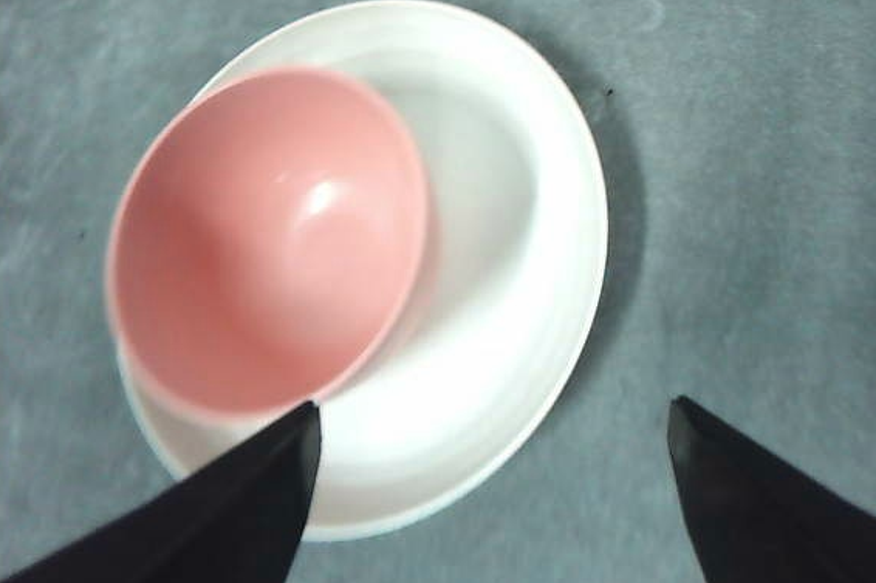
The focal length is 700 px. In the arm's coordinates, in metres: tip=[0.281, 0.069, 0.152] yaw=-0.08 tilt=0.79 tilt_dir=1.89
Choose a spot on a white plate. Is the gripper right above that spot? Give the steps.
White plate: at (482, 353)
Where the gripper would land: (627, 462)
Gap right in the picture ≈ -0.049 m
Gap up in the picture ≈ 0.038 m
Picture right, in the arm's axes = (cos(yaw), sin(yaw)) = (cos(-0.08), sin(-0.08)) = (0.997, -0.080)
Picture up, in the arm's axes = (-sin(yaw), cos(yaw)) = (0.080, 0.997)
Move = gap right * picture right + gap up * picture up = -0.049 * (0.997, -0.080) + 0.038 * (0.080, 0.997) = (-0.046, 0.042) m
New position = tip + move = (0.281, 0.069) + (-0.046, 0.042) = (0.235, 0.111) m
Distance to move = sqrt((-0.046)^2 + 0.042^2) = 0.062 m
Lined up (within 0.02 m)? 0.062 >= 0.02, so no
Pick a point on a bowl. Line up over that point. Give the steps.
Bowl: at (271, 225)
Where the gripper would land: (627, 462)
Gap right in the picture ≈ -0.139 m
Gap up in the picture ≈ 0.094 m
Picture right, in the arm's axes = (cos(yaw), sin(yaw)) = (cos(-0.08), sin(-0.08)) = (0.997, -0.080)
Picture up, in the arm's axes = (-sin(yaw), cos(yaw)) = (0.080, 0.997)
Move = gap right * picture right + gap up * picture up = -0.139 * (0.997, -0.080) + 0.094 * (0.080, 0.997) = (-0.131, 0.105) m
New position = tip + move = (0.281, 0.069) + (-0.131, 0.105) = (0.150, 0.174) m
Distance to move = sqrt((-0.131)^2 + 0.105^2) = 0.168 m
Lined up before moving (within 0.02 m)? 0.168 >= 0.02, so no
